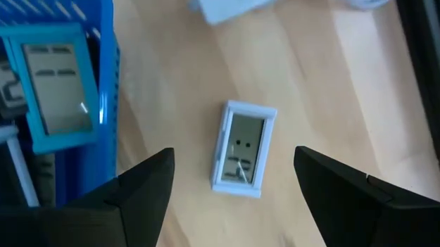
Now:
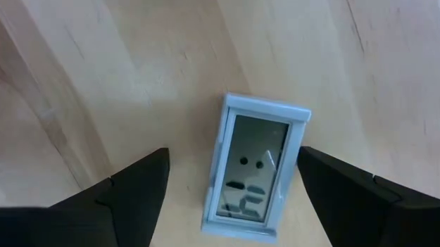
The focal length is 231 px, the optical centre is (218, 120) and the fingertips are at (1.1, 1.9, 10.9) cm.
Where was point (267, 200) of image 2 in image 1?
[253, 169]
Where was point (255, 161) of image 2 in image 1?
[245, 142]
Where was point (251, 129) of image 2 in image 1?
[242, 122]
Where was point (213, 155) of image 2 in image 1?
[218, 139]
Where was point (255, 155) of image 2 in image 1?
[245, 139]
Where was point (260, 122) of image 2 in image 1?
[247, 118]
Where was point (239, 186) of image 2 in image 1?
[235, 160]
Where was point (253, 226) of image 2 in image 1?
[244, 187]
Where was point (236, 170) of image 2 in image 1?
[234, 148]
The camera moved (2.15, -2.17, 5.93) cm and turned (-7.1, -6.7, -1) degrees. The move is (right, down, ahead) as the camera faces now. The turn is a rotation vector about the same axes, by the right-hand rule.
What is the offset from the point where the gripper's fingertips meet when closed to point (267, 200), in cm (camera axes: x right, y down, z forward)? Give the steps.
Match in image 1: (253, 169)
Lens distortion: small
Without the rotation = (253, 169) rotated by (7.1, 6.7, 1) degrees = (280, 141)
Disparity in y = 141 - 200 = -59 px
Pixels from centre = 141 - 120 = 21 px
Depth = (focal length * move down - pixels from centre * move ahead) / disparity = (231 * (-2.17) - 21 * 5.93) / (-59) = (-501.27 - 124.53) / (-59) = -625.8 / (-59) = 10.6 cm
Right of the camera = (x - centre x) * depth / focal length = (267 - 218) * 10.6 / 231 = 2.2 cm
Down from the camera = (y - centre y) * depth / focal length = (200 - 120) * 10.6 / 231 = 3.7 cm
From the fingertips = (right, down, depth) - fingertips = (2.2, 3.7, 10.6) - (1.1, 1.9, 10.9) = (1.1, 1.8, -0.3) cm
Between the fingers? maybe
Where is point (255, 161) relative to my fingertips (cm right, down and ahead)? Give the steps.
Match in image 1: (245, 142)
Lens distortion: small
Without the rotation = (245, 142) rotated by (7.1, 6.7, 1) degrees = (273, 114)
Disparity in y = 114 - 161 = -47 px
Pixels from centre = 114 - 120 = -6 px
Depth = (focal length * move down - pixels from centre * move ahead) / disparity = (231 * (-2.17) - (-6) * 5.93) / (-47) = (-501.27 - (-35.58)) / (-47) = -465.69 / (-47) = 9.9 cm
Right of the camera = (x - centre x) * depth / focal length = (255 - 218) * 9.9 / 231 = 1.6 cm
Down from the camera = (y - centre y) * depth / focal length = (161 - 120) * 9.9 / 231 = 1.8 cm
From the fingertips = (right, down, depth) - fingertips = (1.6, 1.8, 9.9) - (1.1, 1.9, 10.9) = (0.5, -0.1, -1.0) cm
Between the fingers? yes
